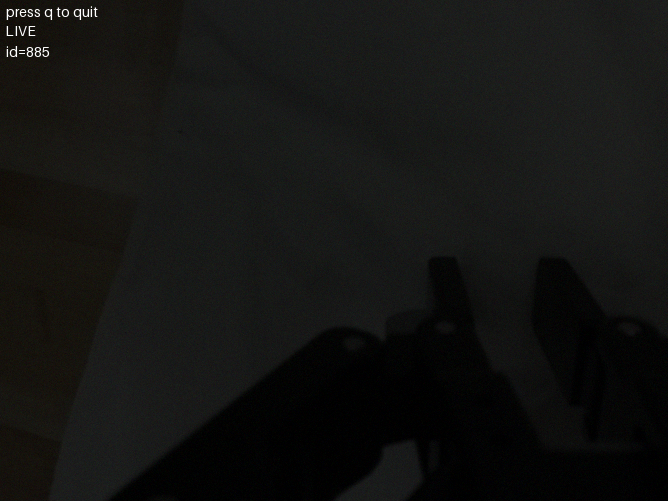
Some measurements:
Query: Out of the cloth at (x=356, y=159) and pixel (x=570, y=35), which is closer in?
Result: It looks like pixel (x=570, y=35) is nearer.
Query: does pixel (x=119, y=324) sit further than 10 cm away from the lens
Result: yep
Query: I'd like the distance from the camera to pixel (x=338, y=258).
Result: I'd estimate 21.8 cm.
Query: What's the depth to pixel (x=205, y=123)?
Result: Close to 22.6 cm.
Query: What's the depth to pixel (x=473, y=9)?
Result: It's roughly 17.8 cm from the lens.
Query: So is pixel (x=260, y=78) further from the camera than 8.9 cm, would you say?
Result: yep
